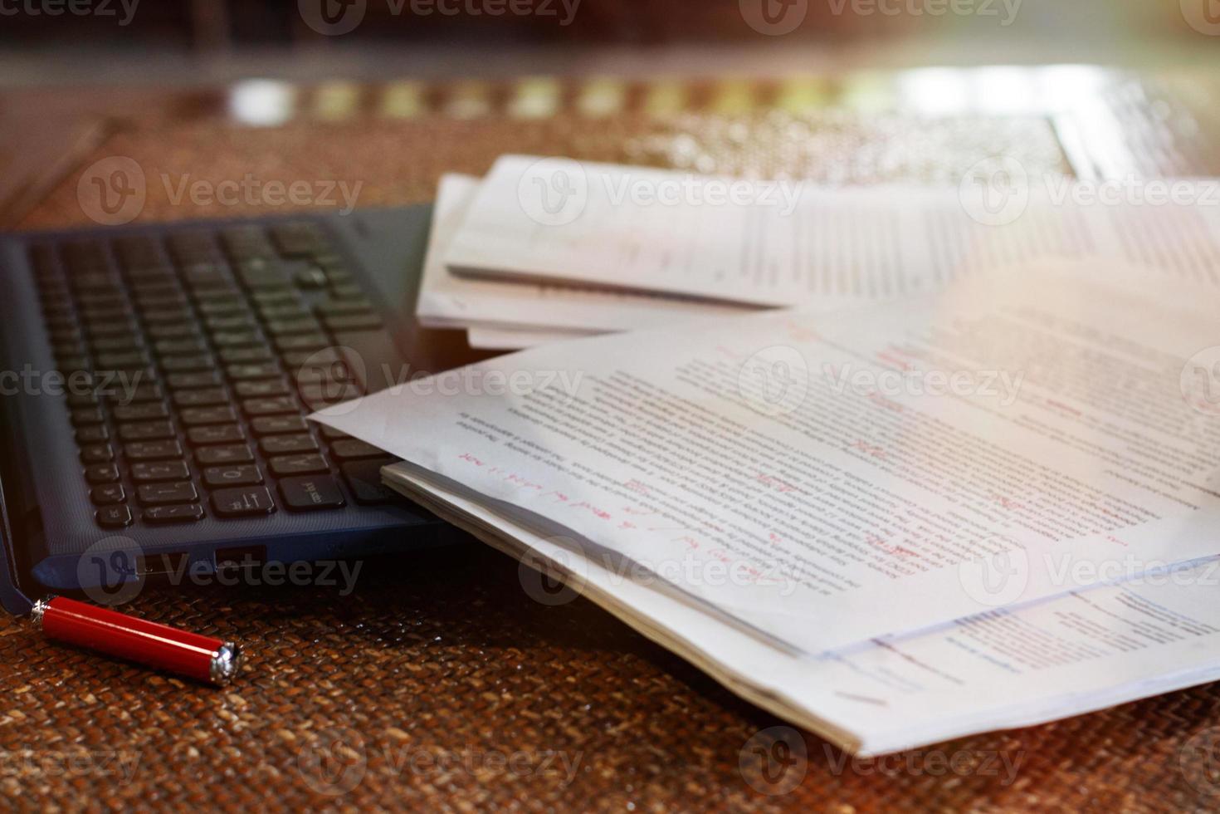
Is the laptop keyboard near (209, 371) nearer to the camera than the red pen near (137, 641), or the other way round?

the red pen

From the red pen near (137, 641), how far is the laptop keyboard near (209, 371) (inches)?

7.7 inches

